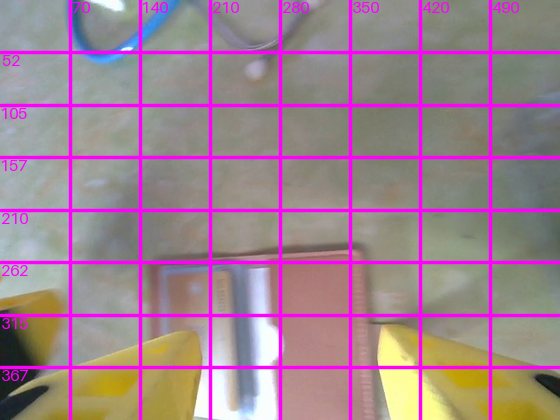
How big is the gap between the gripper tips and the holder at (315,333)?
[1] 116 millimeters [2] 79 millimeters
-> 1
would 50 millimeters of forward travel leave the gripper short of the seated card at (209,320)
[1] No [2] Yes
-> 2
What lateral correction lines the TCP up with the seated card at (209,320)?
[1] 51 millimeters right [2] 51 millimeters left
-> 2
